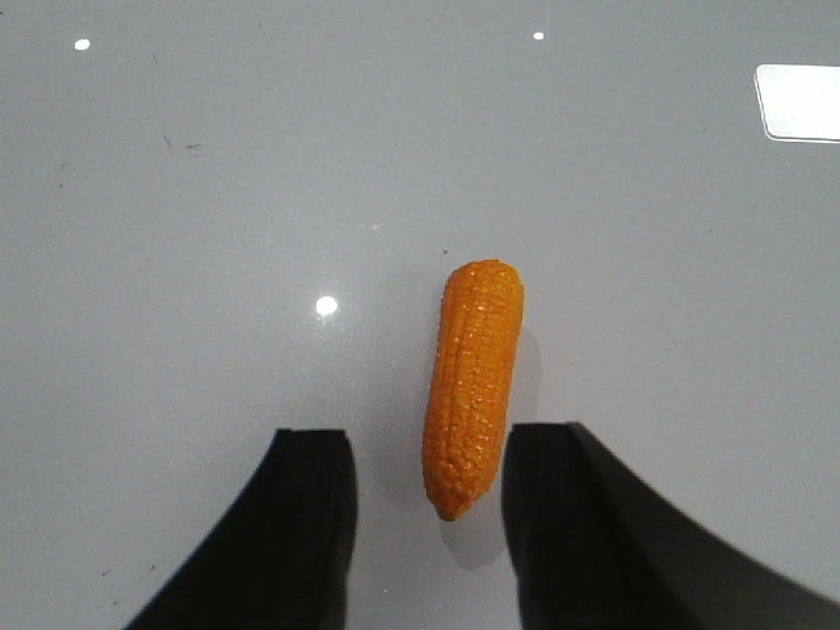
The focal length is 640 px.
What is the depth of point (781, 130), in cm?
43.8
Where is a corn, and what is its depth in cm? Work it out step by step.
Position in the image: (482, 302)
Edge pixels: (452, 519), (488, 261)
Span in the image = √((488 − 452)² + (519 − 261)²) = 260 px
Actual span ≈ 13.3 cm
Distance from the camera = focal length × actual span ÷ span in the image = 640 × 13.3 ÷ 260 = 32.7 cm
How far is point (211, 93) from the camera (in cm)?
48.9
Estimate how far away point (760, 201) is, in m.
0.410
